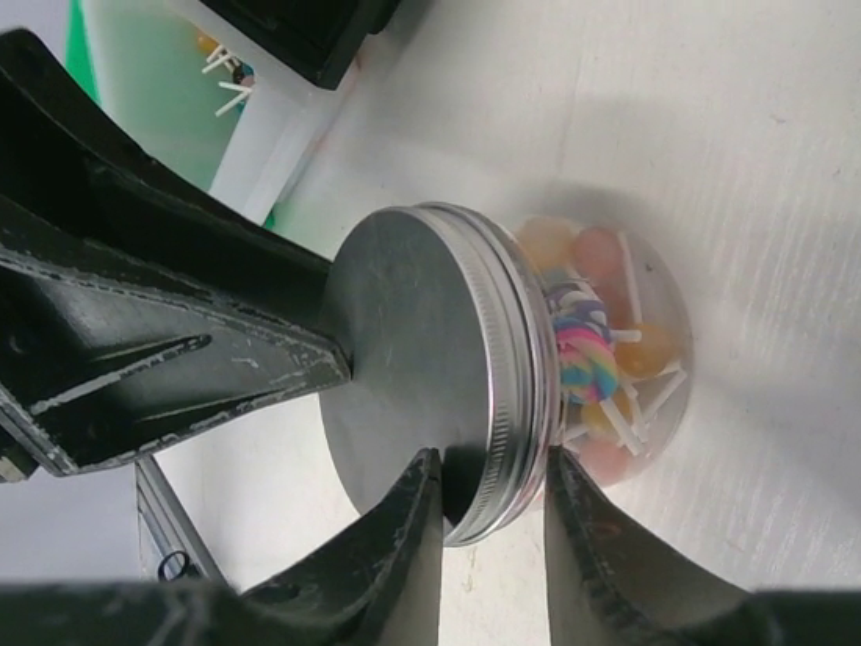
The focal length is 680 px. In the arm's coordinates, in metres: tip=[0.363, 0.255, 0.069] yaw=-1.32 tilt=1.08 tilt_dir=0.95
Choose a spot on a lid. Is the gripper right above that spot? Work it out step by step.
Lid: at (432, 293)
Spot straight below the gripper: (499, 461)
Gap right in the picture ~ -0.018 m
Gap up in the picture ~ 0.037 m
Picture right, in the arm's axes = (cos(yaw), sin(yaw)) = (cos(-1.32), sin(-1.32)) = (0.248, -0.969)
Picture up, in the arm's axes = (-sin(yaw), cos(yaw)) = (0.969, 0.248)
Move = gap right * picture right + gap up * picture up = -0.018 * (0.248, -0.969) + 0.037 * (0.969, 0.248) = (0.031, 0.027) m
New position = tip + move = (0.363, 0.255) + (0.031, 0.027) = (0.394, 0.282) m
Length of the move = sqrt(0.031**2 + 0.027**2) = 0.041 m
Lined up (within 0.02 m)? 0.041 >= 0.02, so no
